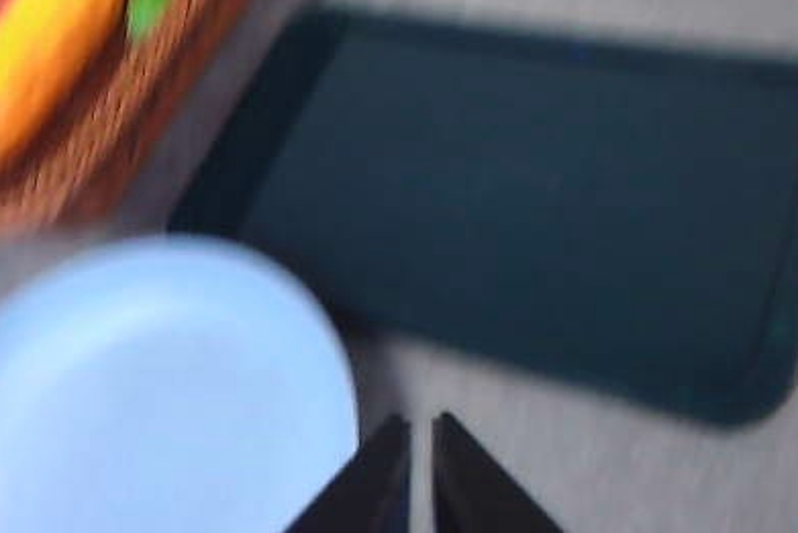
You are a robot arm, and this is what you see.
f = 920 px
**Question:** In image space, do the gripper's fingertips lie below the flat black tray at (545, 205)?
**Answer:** yes

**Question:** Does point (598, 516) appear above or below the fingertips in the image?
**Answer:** below

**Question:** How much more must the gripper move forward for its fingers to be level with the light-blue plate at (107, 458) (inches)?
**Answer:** 8.1 in

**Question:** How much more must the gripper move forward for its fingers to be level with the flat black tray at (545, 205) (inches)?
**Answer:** 9.8 in

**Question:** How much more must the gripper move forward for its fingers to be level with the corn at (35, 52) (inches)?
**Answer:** 13.8 in

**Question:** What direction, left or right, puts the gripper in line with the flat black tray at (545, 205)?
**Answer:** right

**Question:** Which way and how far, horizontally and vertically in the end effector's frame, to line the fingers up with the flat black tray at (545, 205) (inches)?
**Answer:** 2.1 in to the right, then 2.3 in down

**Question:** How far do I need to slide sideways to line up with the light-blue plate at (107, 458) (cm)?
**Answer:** 12.4 cm to the left

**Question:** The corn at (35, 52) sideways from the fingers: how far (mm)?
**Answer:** 188 mm to the left

